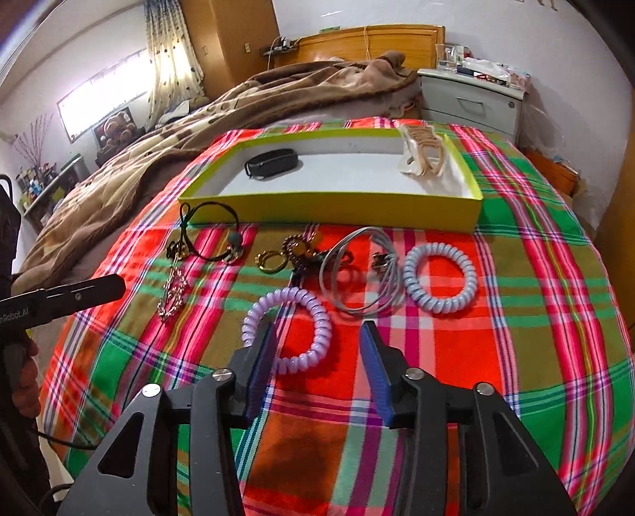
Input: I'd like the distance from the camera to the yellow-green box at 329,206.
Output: Roughly 18.1 centimetres.
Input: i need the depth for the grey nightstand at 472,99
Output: Roughly 55.6 centimetres.
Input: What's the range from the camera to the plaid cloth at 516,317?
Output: Roughly 11.5 centimetres.
